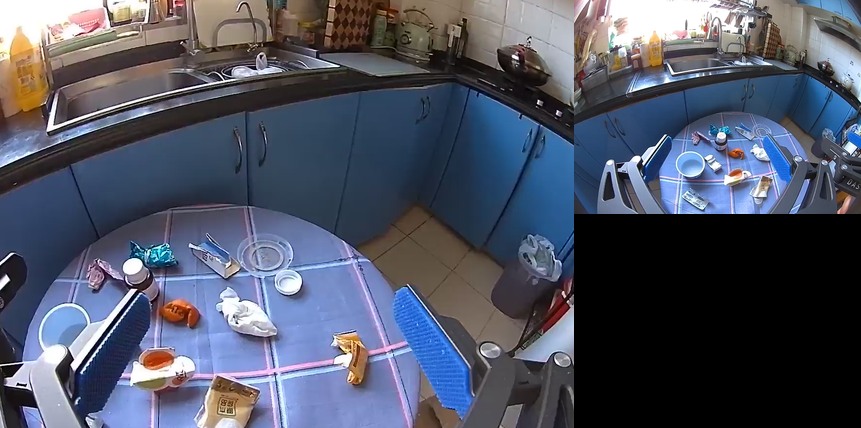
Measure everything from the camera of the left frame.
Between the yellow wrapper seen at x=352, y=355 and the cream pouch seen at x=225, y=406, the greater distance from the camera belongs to the yellow wrapper.
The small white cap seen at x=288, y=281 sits 43.3 cm from the camera.
